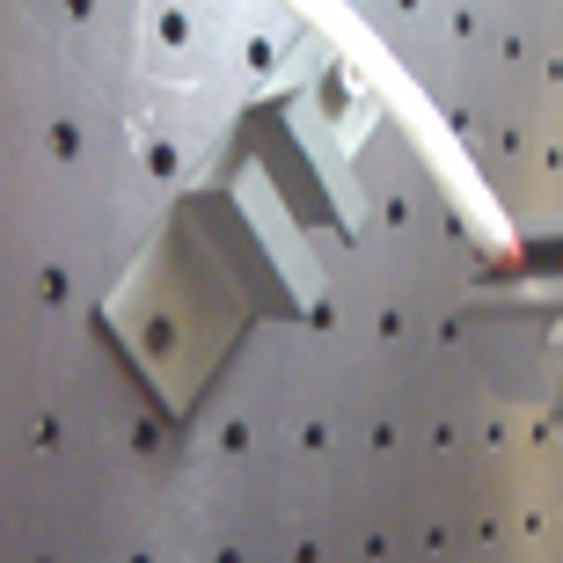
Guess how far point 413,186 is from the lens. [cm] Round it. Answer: 23 centimetres, roughly.
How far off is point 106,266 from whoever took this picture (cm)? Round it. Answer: Estimated at 18 centimetres.
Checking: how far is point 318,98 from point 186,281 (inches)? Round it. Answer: roughly 2 inches
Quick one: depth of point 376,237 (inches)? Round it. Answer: It's roughly 9 inches from the lens.
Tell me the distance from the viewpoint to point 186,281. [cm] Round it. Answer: 18 centimetres or so.
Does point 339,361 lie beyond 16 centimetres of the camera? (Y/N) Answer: Y.
